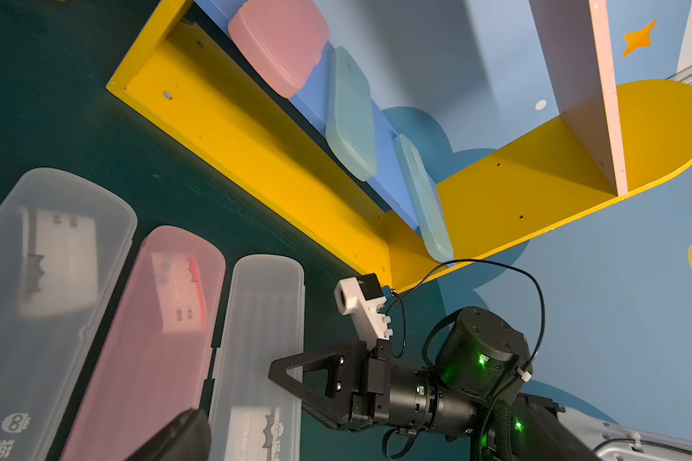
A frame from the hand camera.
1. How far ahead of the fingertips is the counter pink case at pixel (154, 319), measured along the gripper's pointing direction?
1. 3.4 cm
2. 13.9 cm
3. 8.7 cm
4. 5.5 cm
2
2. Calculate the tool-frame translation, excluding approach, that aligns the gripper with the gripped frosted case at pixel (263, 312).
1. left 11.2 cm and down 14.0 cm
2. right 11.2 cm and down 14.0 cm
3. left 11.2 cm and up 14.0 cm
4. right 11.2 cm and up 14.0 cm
1
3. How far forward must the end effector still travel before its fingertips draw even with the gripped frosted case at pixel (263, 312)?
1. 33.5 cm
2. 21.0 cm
2
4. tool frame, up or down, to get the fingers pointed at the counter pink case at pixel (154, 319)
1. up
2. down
2
